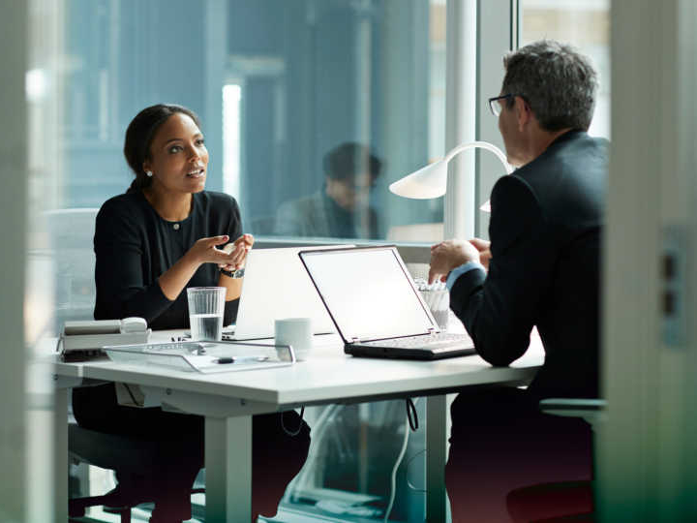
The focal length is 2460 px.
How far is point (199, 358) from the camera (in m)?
4.78
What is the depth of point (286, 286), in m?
5.09
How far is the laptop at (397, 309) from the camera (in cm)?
502.3
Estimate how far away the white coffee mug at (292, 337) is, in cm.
485.4
